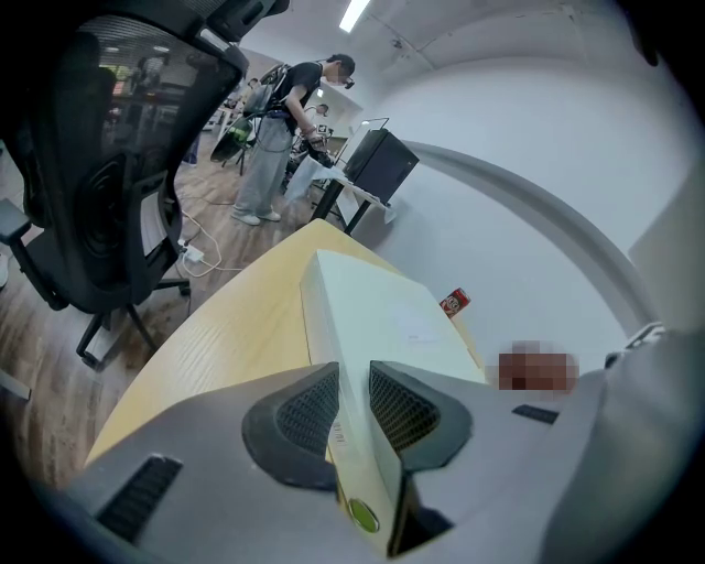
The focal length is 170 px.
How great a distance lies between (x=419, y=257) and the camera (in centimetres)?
129.2

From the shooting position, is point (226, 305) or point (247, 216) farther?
point (247, 216)

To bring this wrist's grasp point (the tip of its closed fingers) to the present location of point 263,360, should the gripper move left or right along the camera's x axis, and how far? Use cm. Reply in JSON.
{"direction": "left", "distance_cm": 8.4}

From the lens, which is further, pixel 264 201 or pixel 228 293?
pixel 264 201

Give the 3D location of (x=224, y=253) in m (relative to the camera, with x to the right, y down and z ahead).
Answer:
(-0.891, -0.178, 0.985)

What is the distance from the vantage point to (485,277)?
839mm

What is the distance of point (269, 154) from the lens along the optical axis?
1.001 metres

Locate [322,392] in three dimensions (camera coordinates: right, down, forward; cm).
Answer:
(-1.8, 6.8, 8.7)

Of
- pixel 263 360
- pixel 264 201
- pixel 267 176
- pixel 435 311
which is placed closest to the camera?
pixel 263 360

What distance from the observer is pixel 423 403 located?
62 millimetres

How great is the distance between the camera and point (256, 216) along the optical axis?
1386 millimetres

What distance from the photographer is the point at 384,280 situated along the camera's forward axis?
0.725 feet

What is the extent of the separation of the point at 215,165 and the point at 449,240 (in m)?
3.061

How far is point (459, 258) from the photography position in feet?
3.293

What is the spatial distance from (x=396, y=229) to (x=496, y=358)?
4.399 ft

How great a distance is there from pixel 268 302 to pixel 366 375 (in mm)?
125

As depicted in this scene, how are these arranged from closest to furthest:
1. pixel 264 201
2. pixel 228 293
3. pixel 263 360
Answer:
pixel 263 360, pixel 228 293, pixel 264 201

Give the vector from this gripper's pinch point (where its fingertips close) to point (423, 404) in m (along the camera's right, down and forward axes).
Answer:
(0.024, 0.004, -0.048)

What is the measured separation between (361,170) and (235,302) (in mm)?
1313

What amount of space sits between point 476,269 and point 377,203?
0.885 metres

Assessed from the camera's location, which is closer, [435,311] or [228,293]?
[228,293]

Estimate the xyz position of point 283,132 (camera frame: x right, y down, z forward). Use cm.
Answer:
(-50.2, -107.7, 93.0)

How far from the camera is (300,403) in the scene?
6.9 cm

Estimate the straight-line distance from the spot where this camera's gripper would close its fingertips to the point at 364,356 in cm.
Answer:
1.3

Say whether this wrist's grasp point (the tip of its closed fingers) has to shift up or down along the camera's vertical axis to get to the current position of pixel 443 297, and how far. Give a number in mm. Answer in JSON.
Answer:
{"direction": "down", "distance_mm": 72}

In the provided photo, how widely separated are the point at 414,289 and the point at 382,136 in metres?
1.277

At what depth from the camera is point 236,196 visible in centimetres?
150.6
